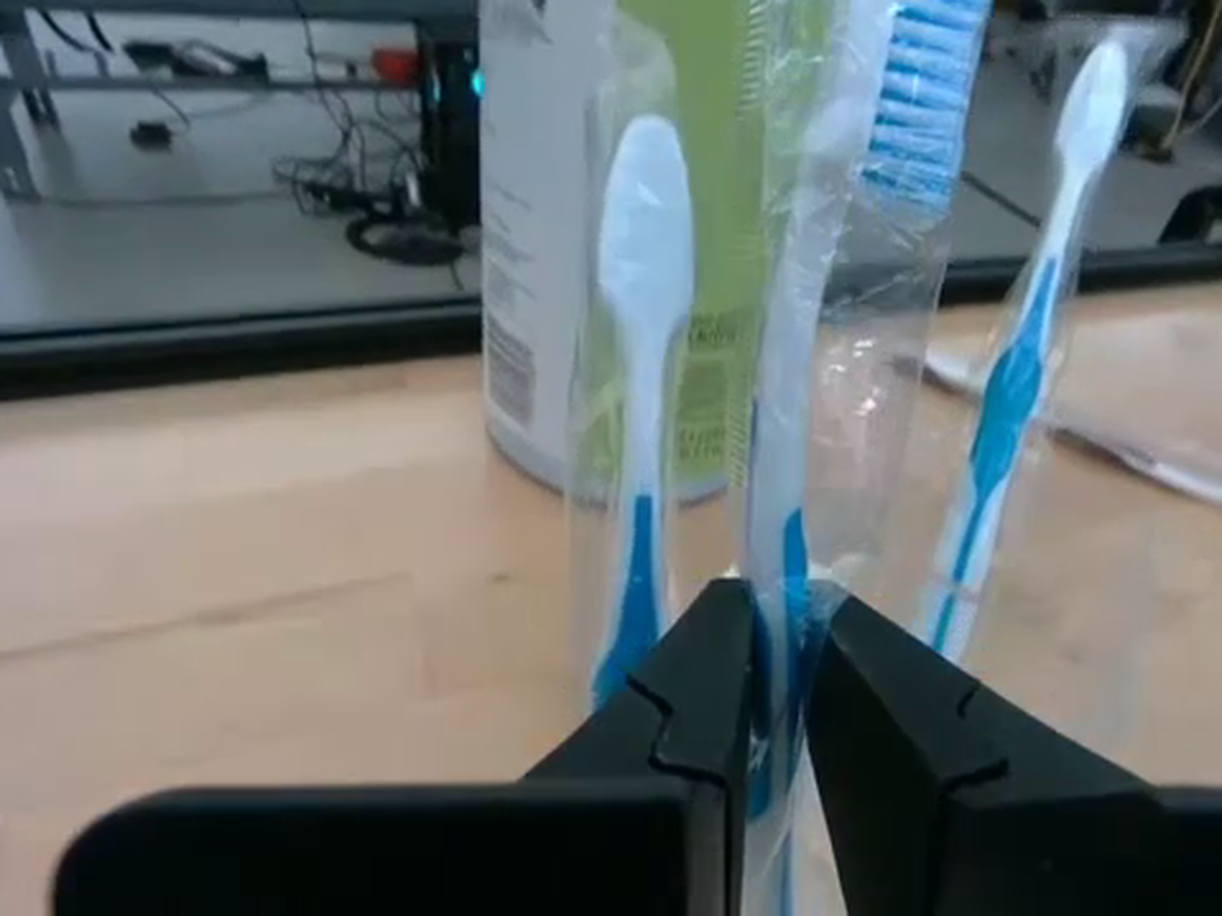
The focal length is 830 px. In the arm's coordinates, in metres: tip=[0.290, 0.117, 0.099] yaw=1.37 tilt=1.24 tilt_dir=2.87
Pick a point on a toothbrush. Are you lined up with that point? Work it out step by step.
Toothbrush: pixel (1100, 95)
Where the gripper would land if lowered straight down: (771, 609)
Gap right in the picture ≈ 0.078 m
Gap up in the picture ≈ 0.130 m
Picture right, in the arm's axes = (cos(yaw), sin(yaw)) = (cos(1.37), sin(1.37)) = (0.199, 0.980)
Picture up, in the arm's axes = (-sin(yaw), cos(yaw)) = (-0.980, 0.199)
Move = gap right * picture right + gap up * picture up = 0.078 * (0.199, 0.980) + 0.130 * (-0.980, 0.199) = (-0.112, 0.102) m
Goal = tip + move = (0.290, 0.117) + (-0.112, 0.102) = (0.178, 0.219) m
Length of the move = sqrt((-0.112)^2 + 0.102^2) = 0.151 m
Lined up (within 0.02 m)? 0.151 >= 0.02, so no
